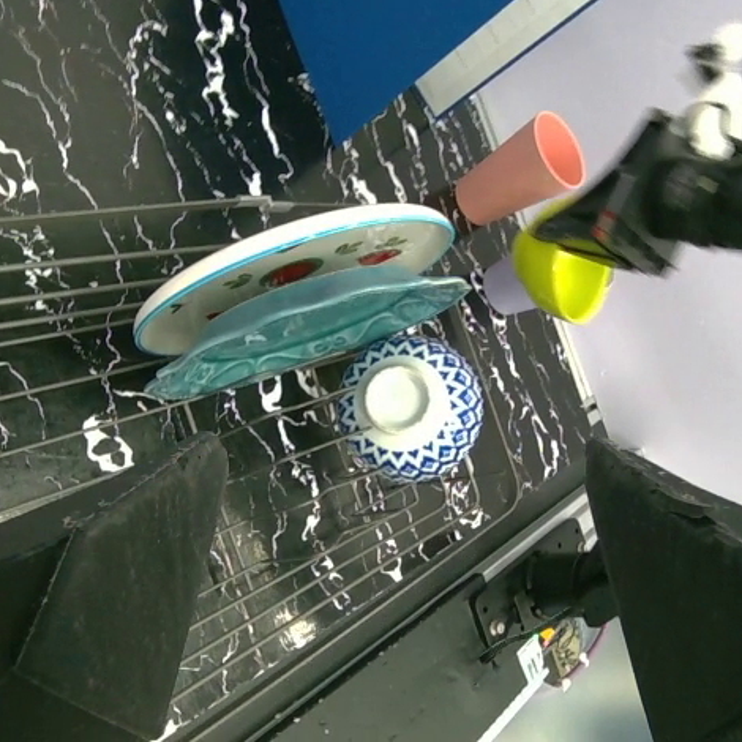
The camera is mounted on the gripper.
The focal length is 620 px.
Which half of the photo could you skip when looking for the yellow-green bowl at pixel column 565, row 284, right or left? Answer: left
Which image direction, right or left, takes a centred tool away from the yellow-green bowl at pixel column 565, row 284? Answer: left
